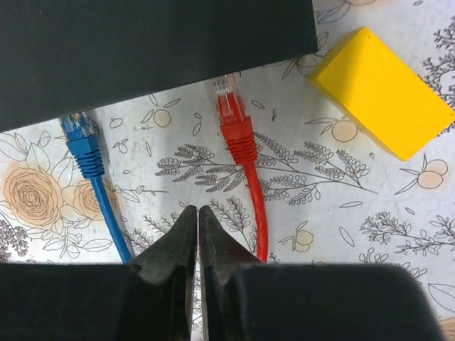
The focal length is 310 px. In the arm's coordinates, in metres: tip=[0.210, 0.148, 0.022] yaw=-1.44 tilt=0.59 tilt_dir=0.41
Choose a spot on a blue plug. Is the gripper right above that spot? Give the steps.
Blue plug: at (82, 134)
Where the gripper would land: (204, 196)
Error right in the picture ≈ -0.059 m
Error up in the picture ≈ 0.036 m
Picture right, in the arm's axes = (cos(yaw), sin(yaw)) = (cos(-1.44), sin(-1.44)) = (0.130, -0.991)
Picture up, in the arm's axes = (-sin(yaw), cos(yaw)) = (0.991, 0.130)
Move = error right * picture right + error up * picture up = -0.059 * (0.130, -0.991) + 0.036 * (0.991, 0.130) = (0.028, 0.063) m
Goal = tip + move = (0.210, 0.148) + (0.028, 0.063) = (0.238, 0.211) m
Length of the move = sqrt(0.028^2 + 0.063^2) = 0.069 m
Lined up (within 0.02 m)? 0.069 >= 0.02, so no
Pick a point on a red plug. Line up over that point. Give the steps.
Red plug: at (232, 106)
Where the gripper would land: (204, 196)
Error right in the picture ≈ 0.015 m
Error up in the picture ≈ 0.050 m
Picture right, in the arm's axes = (cos(yaw), sin(yaw)) = (cos(-1.44), sin(-1.44)) = (0.130, -0.991)
Picture up, in the arm's axes = (-sin(yaw), cos(yaw)) = (0.991, 0.130)
Move = error right * picture right + error up * picture up = 0.015 * (0.130, -0.991) + 0.050 * (0.991, 0.130) = (0.052, -0.008) m
Goal = tip + move = (0.210, 0.148) + (0.052, -0.008) = (0.262, 0.140) m
Length of the move = sqrt(0.052^2 + (-0.008)^2) = 0.053 m
Lined up already (within 0.02 m)? 0.053 >= 0.02, so no
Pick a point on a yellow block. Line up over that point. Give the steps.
Yellow block: at (382, 92)
Where the gripper would land: (204, 196)
Error right in the picture ≈ 0.072 m
Error up in the picture ≈ 0.057 m
Picture right, in the arm's axes = (cos(yaw), sin(yaw)) = (cos(-1.44), sin(-1.44)) = (0.130, -0.991)
Picture up, in the arm's axes = (-sin(yaw), cos(yaw)) = (0.991, 0.130)
Move = error right * picture right + error up * picture up = 0.072 * (0.130, -0.991) + 0.057 * (0.991, 0.130) = (0.066, -0.064) m
Goal = tip + move = (0.210, 0.148) + (0.066, -0.064) = (0.276, 0.084) m
Length of the move = sqrt(0.066^2 + (-0.064)^2) = 0.092 m
Lined up already (within 0.02 m)? 0.092 >= 0.02, so no
